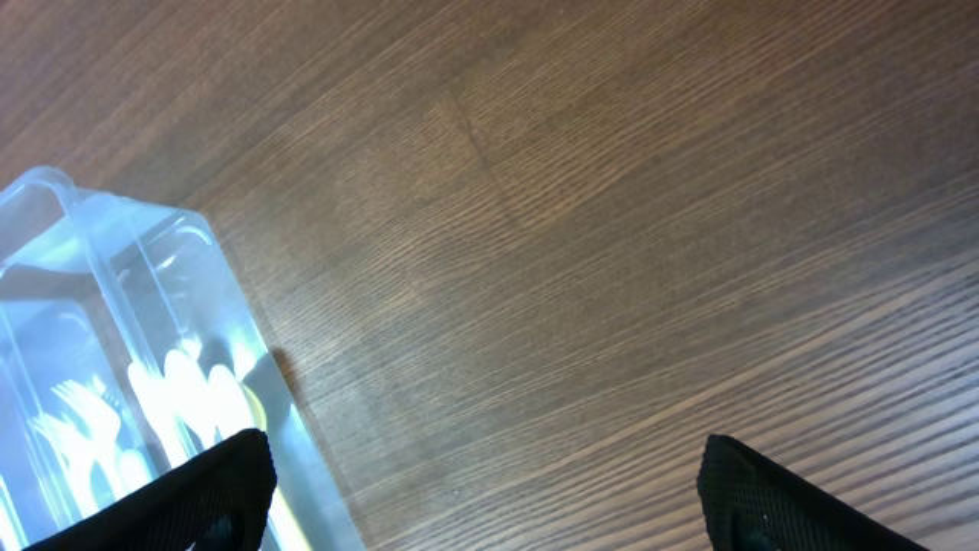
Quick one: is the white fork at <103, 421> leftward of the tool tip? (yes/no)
yes
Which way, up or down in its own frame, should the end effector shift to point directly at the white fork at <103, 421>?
The gripper should go down.
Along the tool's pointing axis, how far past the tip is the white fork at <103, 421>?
Estimated 0.217 metres.
